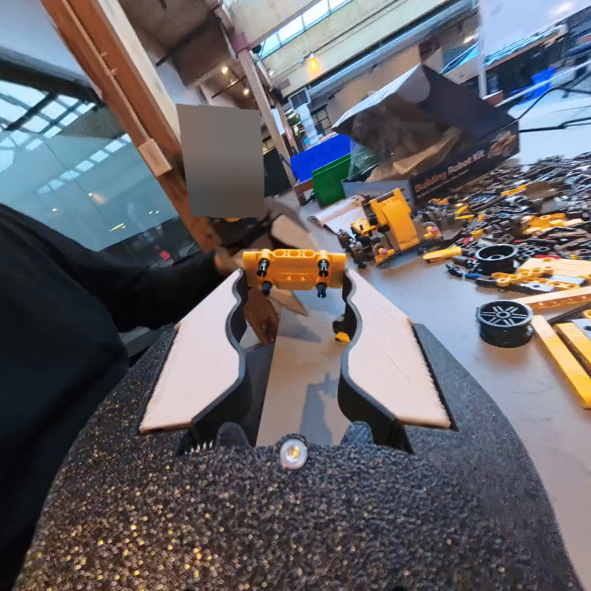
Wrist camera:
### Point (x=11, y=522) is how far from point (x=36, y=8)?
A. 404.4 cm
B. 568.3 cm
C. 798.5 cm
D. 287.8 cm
A.

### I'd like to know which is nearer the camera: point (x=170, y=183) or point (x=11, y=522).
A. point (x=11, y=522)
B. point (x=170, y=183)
A.

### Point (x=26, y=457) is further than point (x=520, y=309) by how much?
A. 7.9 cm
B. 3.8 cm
B.

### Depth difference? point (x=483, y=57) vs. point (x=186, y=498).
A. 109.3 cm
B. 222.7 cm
B.

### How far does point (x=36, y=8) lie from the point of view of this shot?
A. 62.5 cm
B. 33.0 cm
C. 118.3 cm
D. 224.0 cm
D.

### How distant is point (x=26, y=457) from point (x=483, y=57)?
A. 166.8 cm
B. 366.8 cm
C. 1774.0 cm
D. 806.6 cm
B.

